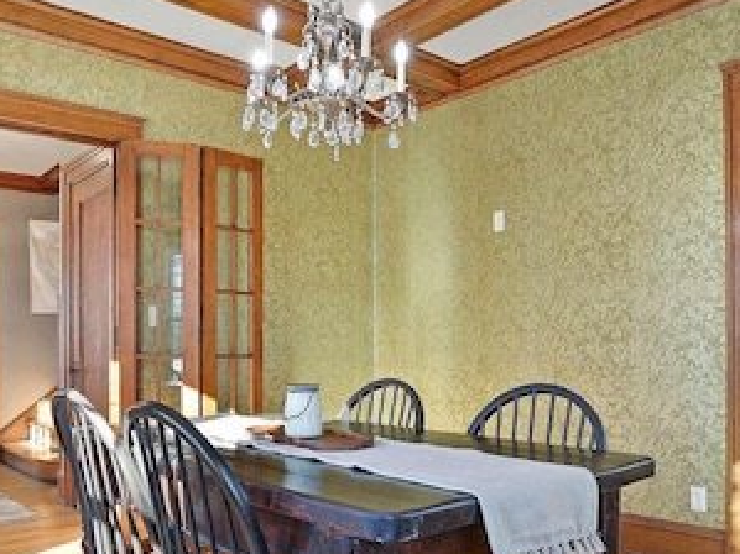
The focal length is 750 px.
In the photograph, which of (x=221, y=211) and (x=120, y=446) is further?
(x=221, y=211)

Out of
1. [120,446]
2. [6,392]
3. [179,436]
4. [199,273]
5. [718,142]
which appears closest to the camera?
[179,436]

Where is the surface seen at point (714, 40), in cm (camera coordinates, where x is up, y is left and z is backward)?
(106, -156, -361)

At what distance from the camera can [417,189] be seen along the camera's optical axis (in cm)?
505

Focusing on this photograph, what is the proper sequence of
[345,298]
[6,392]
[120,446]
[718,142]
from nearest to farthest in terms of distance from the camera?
[120,446] < [718,142] < [345,298] < [6,392]

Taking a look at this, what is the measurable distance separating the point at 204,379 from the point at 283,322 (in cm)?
77

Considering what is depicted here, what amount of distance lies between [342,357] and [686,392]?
224 cm

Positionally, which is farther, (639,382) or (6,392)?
(6,392)

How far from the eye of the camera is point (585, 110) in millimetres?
4101

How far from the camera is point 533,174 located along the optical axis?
14.2 feet

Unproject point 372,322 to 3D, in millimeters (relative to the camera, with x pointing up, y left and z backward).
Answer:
(-337, -15, -5229)

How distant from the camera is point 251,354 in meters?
4.46

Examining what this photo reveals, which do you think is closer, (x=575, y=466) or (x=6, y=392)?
(x=575, y=466)

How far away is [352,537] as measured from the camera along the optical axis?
4.38 ft

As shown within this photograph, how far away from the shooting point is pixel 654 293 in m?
3.71

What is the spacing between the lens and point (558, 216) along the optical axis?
4.19 m

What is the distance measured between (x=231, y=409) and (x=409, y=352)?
130cm

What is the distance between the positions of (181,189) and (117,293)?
686mm

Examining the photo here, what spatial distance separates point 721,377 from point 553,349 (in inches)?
36.4

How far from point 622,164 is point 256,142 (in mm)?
2182

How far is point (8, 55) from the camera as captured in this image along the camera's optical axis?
149 inches

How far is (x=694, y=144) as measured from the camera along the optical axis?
143 inches

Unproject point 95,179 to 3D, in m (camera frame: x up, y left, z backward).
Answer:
(0.58, 1.69, -4.66)
